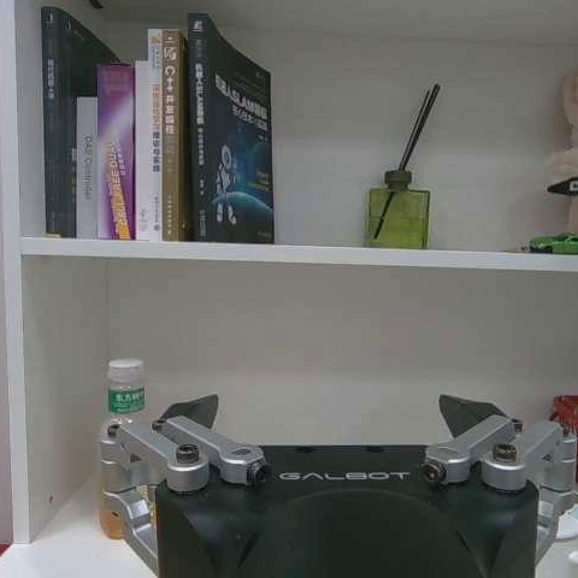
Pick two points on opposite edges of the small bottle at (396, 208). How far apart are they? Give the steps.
Real size ≈ 9.0 cm
Opposite edges: (368, 207), (428, 211)
Size in the image = √((428 - 368)² + (211 - 207)²) = 60 px
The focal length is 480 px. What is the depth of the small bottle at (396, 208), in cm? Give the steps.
Depth = focal length · real size / size in the image = 480 · 9.0 / 60 = 72.0 cm
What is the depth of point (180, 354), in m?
0.757
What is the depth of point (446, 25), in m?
0.668
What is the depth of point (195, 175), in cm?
54.4
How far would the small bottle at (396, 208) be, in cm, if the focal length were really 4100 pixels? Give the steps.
Depth = focal length · real size / size in the image = 4100 · 9.0 / 60 = 615.0 cm
